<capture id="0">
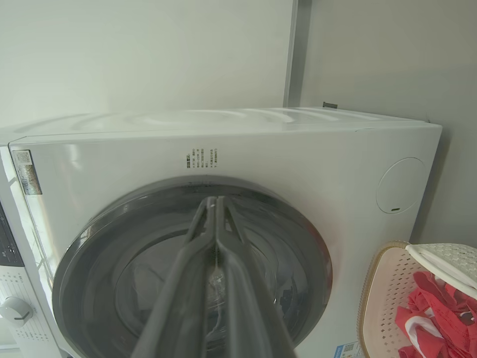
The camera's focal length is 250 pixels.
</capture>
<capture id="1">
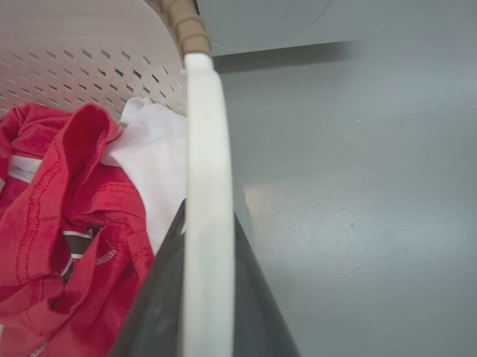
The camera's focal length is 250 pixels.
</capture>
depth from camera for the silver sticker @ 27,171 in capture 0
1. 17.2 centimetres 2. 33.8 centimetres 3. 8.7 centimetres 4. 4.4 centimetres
2
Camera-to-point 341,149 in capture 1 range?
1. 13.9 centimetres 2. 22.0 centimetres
2
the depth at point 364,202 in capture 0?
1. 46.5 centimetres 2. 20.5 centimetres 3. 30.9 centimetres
1
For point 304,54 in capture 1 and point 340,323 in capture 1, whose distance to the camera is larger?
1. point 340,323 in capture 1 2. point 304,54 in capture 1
2
